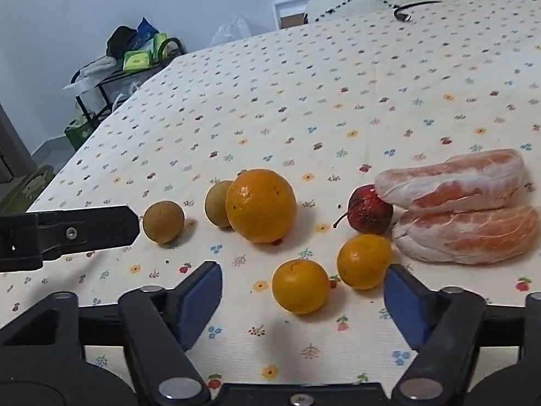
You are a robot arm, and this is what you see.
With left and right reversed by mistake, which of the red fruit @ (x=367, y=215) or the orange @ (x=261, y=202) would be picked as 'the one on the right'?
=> The orange.
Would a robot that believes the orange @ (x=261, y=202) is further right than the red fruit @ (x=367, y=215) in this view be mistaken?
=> Yes.
